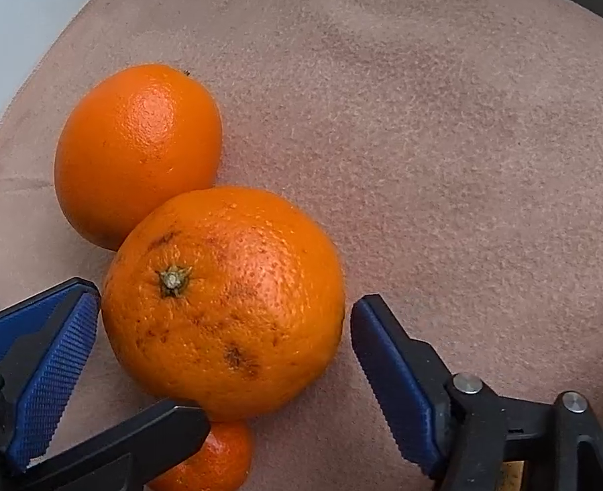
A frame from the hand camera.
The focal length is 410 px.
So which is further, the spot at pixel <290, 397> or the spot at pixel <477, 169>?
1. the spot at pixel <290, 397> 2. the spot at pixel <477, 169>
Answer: 2. the spot at pixel <477, 169>
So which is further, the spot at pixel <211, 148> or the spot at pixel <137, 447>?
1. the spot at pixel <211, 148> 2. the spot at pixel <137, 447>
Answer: 1. the spot at pixel <211, 148>
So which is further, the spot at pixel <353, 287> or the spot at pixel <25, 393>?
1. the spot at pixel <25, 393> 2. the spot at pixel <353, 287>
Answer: 2. the spot at pixel <353, 287>
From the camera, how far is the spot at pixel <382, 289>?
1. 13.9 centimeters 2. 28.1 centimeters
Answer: 1. 13.9 centimeters
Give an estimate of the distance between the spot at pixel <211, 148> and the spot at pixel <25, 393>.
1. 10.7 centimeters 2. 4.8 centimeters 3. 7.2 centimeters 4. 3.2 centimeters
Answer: 1. 10.7 centimeters
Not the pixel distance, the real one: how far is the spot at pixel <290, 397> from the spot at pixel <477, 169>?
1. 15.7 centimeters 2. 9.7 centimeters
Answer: 2. 9.7 centimeters
